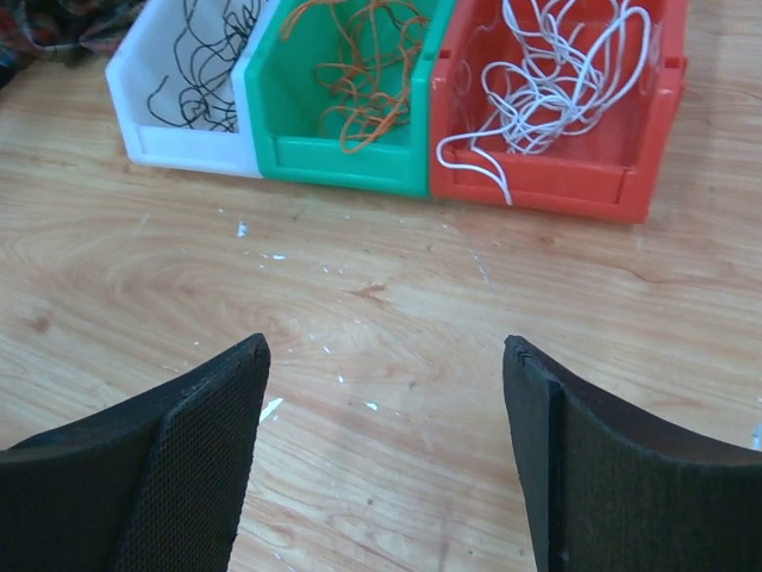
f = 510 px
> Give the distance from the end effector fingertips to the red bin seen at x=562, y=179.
16.9 cm
